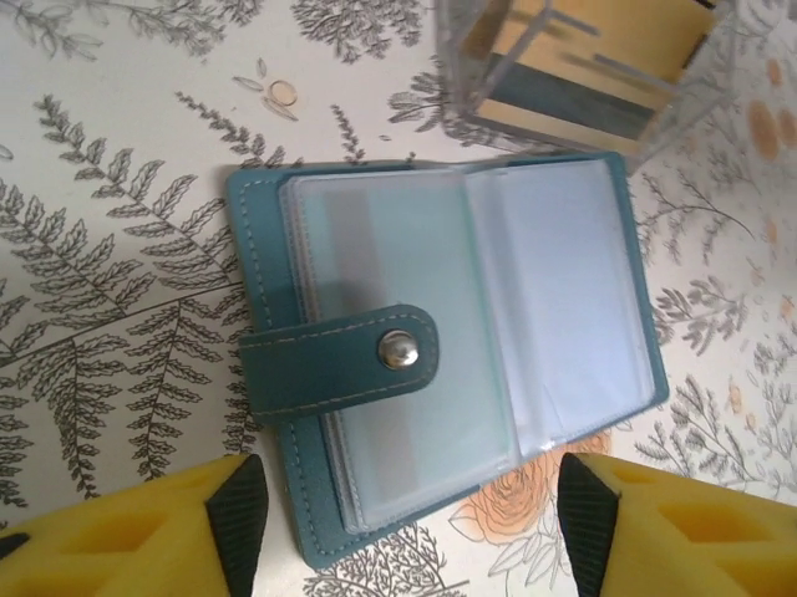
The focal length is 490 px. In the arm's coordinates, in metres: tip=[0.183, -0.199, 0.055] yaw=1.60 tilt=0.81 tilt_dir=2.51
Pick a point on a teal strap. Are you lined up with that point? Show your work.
Teal strap: at (308, 370)
Where the gripper would land if lowered vertically: (333, 453)
Gap right in the picture ≈ -0.011 m
Gap up in the picture ≈ 0.021 m
Picture right, in the arm's axes = (cos(yaw), sin(yaw)) = (cos(1.60), sin(1.60)) = (-0.029, 1.000)
Picture up, in the arm's axes = (-sin(yaw), cos(yaw)) = (-1.000, -0.029)
Move = gap right * picture right + gap up * picture up = -0.011 * (-0.029, 1.000) + 0.021 * (-1.000, -0.029) = (-0.021, -0.012) m
Goal = tip + move = (0.183, -0.199) + (-0.021, -0.012) = (0.162, -0.211) m
Distance to move = sqrt((-0.021)^2 + (-0.012)^2) = 0.024 m
Lined up (within 0.02 m)? 0.024 >= 0.02, so no
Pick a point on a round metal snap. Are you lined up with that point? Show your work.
Round metal snap: at (400, 355)
Where the gripper would land if lowered vertically: (333, 453)
Gap right in the picture ≈ 0.009 m
Gap up in the picture ≈ 0.025 m
Picture right, in the arm's axes = (cos(yaw), sin(yaw)) = (cos(1.60), sin(1.60)) = (-0.029, 1.000)
Picture up, in the arm's axes = (-sin(yaw), cos(yaw)) = (-1.000, -0.029)
Move = gap right * picture right + gap up * picture up = 0.009 * (-0.029, 1.000) + 0.025 * (-1.000, -0.029) = (-0.025, 0.008) m
Goal = tip + move = (0.183, -0.199) + (-0.025, 0.008) = (0.158, -0.191) m
Distance to move = sqrt((-0.025)^2 + 0.008^2) = 0.026 m
Lined up (within 0.02 m)? 0.026 >= 0.02, so no
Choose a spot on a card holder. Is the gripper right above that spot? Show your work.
Card holder: at (504, 264)
Where the gripper would land if lowered vertically: (333, 453)
Gap right in the picture ≈ 0.058 m
Gap up in the picture ≈ 0.055 m
Picture right, in the arm's axes = (cos(yaw), sin(yaw)) = (cos(1.60), sin(1.60)) = (-0.029, 1.000)
Picture up, in the arm's axes = (-sin(yaw), cos(yaw)) = (-1.000, -0.029)
Move = gap right * picture right + gap up * picture up = 0.058 * (-0.029, 1.000) + 0.055 * (-1.000, -0.029) = (-0.057, 0.056) m
Goal = tip + move = (0.183, -0.199) + (-0.057, 0.056) = (0.126, -0.143) m
Distance to move = sqrt((-0.057)^2 + 0.056^2) = 0.080 m
Lined up (within 0.02 m)? 0.080 >= 0.02, so no
